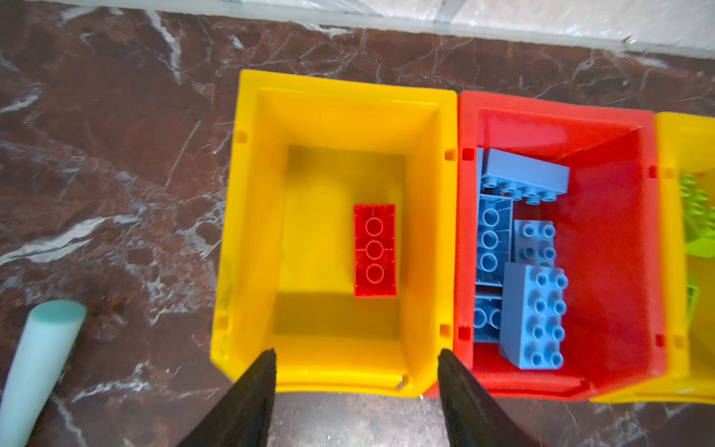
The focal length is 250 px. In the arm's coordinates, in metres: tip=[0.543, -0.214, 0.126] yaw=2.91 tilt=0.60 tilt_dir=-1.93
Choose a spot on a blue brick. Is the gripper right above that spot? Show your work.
Blue brick: pixel (532, 334)
Spot straight below the gripper: (344, 306)
Offset right in the picture ≈ 0.119 m
Offset up in the picture ≈ -0.010 m
Picture right, in the arm's axes = (cos(yaw), sin(yaw)) = (cos(2.91), sin(2.91)) = (-0.973, 0.230)
Picture up, in the arm's axes = (-sin(yaw), cos(yaw)) = (-0.230, -0.973)
Move = offset right * picture right + offset up * picture up = 0.119 * (-0.973, 0.230) + (-0.010) * (-0.230, -0.973) = (-0.113, 0.037) m
Target = tip + move = (0.543, -0.214) + (-0.113, 0.037) = (0.430, -0.177) m
Distance to move = sqrt((-0.113)^2 + 0.037^2) = 0.119 m
Lined up (within 0.02 m)? 0.119 >= 0.02, so no
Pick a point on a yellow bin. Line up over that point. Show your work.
Yellow bin: pixel (336, 145)
Spot straight below the gripper: (344, 306)
Offset right in the picture ≈ -0.007 m
Offset up in the picture ≈ 0.121 m
Picture right, in the arm's axes = (cos(yaw), sin(yaw)) = (cos(2.91), sin(2.91)) = (-0.973, 0.230)
Picture up, in the arm's axes = (-sin(yaw), cos(yaw)) = (-0.230, -0.973)
Move = offset right * picture right + offset up * picture up = -0.007 * (-0.973, 0.230) + 0.121 * (-0.230, -0.973) = (-0.021, -0.119) m
Target = tip + move = (0.543, -0.214) + (-0.021, -0.119) = (0.522, -0.333) m
Distance to move = sqrt((-0.021)^2 + (-0.119)^2) = 0.121 m
Already lined up (within 0.02 m)? 0.121 >= 0.02, so no
